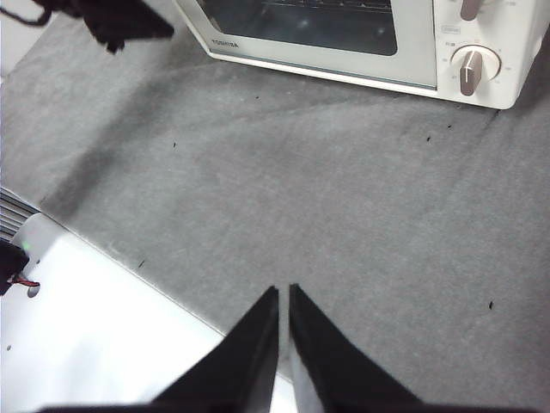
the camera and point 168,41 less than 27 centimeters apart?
No.
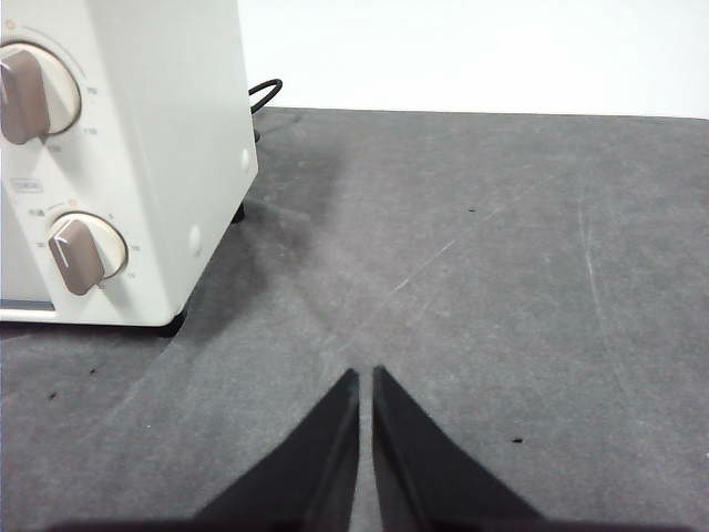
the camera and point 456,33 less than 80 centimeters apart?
Yes.
